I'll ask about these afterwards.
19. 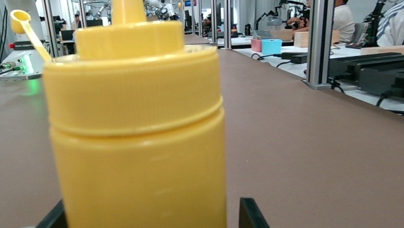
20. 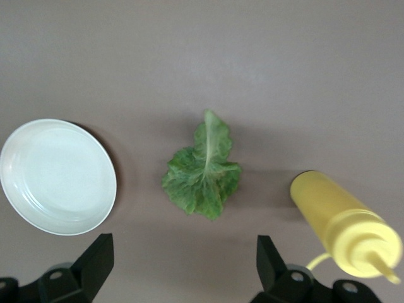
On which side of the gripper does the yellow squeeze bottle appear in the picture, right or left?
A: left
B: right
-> B: right
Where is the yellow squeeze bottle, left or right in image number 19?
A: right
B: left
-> B: left
